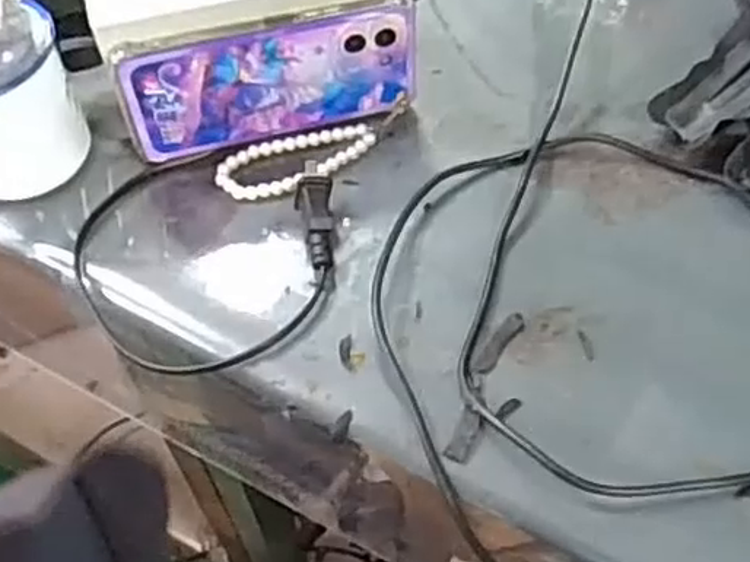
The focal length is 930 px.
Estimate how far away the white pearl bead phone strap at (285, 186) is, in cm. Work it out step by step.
Endpoints: (214, 183), (377, 142)
Real size ≈ 9.9 cm
Size in the image = √((377 − 214)² + (183 − 142)²) = 168 px
Distance from the camera = focal length × real size ÷ size in the image = 930 × 9.9 ÷ 168 = 54.8 cm
